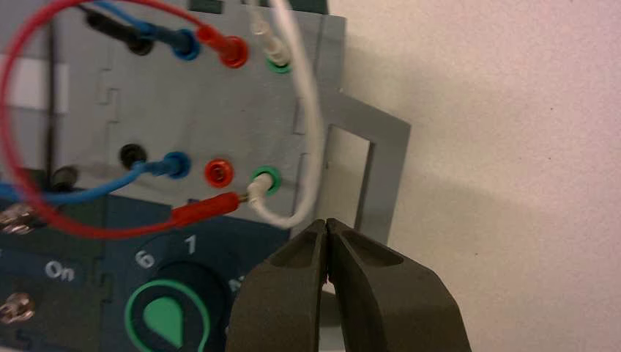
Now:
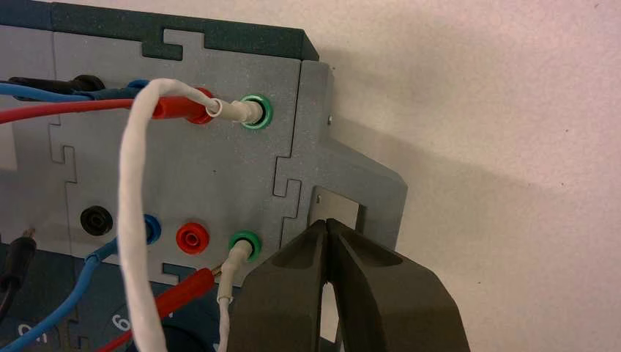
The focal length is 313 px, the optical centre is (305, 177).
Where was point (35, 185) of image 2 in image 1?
[81, 125]
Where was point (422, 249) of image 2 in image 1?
[421, 208]
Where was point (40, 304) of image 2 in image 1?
[70, 241]
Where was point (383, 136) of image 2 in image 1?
[387, 103]
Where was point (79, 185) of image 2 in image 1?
[121, 124]
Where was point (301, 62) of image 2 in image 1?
[322, 16]
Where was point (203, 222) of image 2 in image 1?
[229, 158]
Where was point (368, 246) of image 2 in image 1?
on the gripper
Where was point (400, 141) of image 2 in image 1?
[402, 107]
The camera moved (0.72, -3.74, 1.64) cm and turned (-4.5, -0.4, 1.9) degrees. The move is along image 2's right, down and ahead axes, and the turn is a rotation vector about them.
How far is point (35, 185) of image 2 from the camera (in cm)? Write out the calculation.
Same point in image 1: (81, 125)
Lens distortion: small
Without the rotation = (81, 125) rotated by (4.5, 0.4, -1.9) degrees = (79, 107)
Parallax in y = 107 − 185 = -78 px
Pixels from centre = 107 − 177 = -70 px
Depth = (focal length × move down − pixels from centre × move ahead) ÷ parallax = (313 × (-3.74) − (-70) × 1.64) ÷ (-78) = (-1170.62 − (-114.8)) ÷ (-78) = -1055.82 ÷ (-78) = 13.5 cm
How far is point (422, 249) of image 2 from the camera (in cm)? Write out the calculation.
Same point in image 1: (421, 208)
Lens distortion: small
Without the rotation = (421, 208) rotated by (4.5, 0.4, -1.9) degrees = (424, 179)
Parallax in y = 179 − 249 = -70 px
Pixels from centre = 179 − 177 = 2 px
Depth = (focal length × move down − pixels from centre × move ahead) ÷ parallax = (313 × (-3.74) − 2 × 1.64) ÷ (-70) = (-1170.62 − 3.28) ÷ (-70) = -1173.9 ÷ (-70) = 16.8 cm
